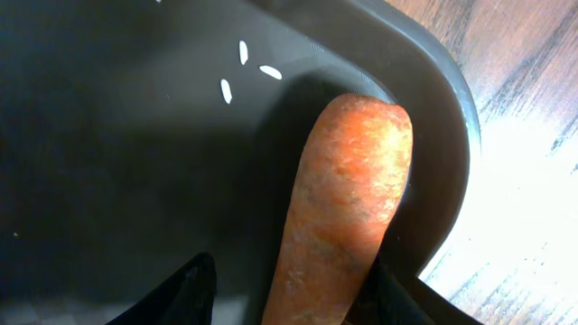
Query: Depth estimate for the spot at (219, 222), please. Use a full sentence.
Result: Seen from the camera, the spot at (219, 222) lies at a depth of 10 centimetres.
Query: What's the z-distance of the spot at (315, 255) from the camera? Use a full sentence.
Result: The range from the camera to the spot at (315, 255) is 8 centimetres.
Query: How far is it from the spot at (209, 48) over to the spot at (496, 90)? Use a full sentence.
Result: From the spot at (209, 48) to the spot at (496, 90) it is 9 centimetres.
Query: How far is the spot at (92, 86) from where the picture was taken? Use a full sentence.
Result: The distance from the camera to the spot at (92, 86) is 9 centimetres.
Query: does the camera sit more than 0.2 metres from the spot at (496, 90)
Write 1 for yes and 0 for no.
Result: 0
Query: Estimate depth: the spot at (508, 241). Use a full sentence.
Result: The estimated depth of the spot at (508, 241) from the camera is 11 centimetres.
